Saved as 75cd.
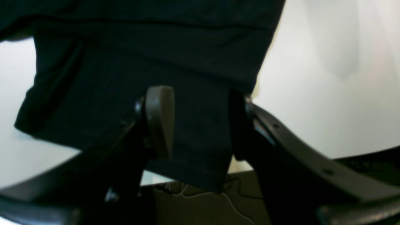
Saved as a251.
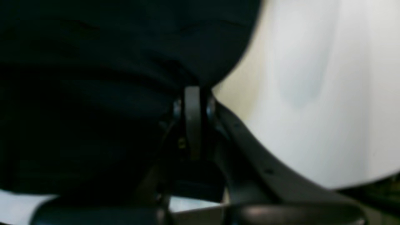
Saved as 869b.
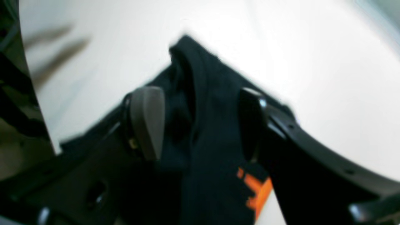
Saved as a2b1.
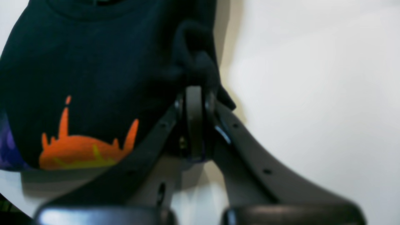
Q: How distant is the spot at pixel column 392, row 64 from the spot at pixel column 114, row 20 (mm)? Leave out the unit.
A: 230
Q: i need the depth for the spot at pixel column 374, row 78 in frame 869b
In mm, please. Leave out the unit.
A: 322
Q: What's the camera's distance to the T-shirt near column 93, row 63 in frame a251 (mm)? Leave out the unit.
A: 137
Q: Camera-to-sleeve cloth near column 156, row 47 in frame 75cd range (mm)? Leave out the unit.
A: 183
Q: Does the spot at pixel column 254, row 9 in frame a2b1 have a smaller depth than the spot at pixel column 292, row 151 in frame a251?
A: Yes.
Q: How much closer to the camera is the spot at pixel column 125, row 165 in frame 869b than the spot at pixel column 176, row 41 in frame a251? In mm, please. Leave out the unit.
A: 68
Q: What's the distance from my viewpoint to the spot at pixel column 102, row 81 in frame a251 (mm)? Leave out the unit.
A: 138
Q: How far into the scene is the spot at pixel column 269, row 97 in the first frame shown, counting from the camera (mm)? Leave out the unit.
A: 192
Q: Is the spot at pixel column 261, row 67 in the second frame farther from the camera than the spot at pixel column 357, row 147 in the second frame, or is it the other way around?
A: spot at pixel column 357, row 147 in the second frame
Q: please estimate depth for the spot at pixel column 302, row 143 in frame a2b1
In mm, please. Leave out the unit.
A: 123
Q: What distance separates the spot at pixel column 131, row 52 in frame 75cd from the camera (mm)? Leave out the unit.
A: 177
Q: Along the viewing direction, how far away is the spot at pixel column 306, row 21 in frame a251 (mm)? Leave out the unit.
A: 194
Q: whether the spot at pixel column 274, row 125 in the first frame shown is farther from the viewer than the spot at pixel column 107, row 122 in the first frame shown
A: No.
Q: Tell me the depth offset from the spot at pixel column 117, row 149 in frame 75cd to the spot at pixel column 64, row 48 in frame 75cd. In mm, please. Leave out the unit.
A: 98
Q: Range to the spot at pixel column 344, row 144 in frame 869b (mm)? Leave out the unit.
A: 260
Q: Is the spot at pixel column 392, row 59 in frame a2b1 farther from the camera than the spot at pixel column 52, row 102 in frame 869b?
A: No.
